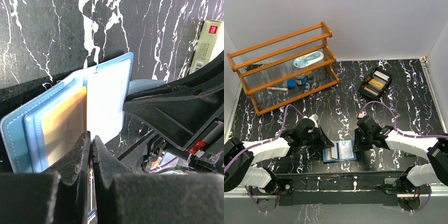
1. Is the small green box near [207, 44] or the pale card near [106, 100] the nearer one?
the pale card
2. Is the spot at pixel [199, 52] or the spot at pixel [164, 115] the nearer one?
the spot at pixel [164, 115]
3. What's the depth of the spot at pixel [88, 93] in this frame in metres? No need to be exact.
0.17 meters
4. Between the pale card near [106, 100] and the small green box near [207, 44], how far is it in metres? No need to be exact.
0.29 meters
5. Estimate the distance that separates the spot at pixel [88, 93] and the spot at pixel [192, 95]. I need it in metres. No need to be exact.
0.10 meters
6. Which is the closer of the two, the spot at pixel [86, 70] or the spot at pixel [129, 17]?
the spot at pixel [86, 70]
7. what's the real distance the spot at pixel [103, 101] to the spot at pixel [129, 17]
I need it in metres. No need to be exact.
0.09 meters
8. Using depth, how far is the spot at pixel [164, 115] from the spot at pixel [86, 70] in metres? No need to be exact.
0.10 meters
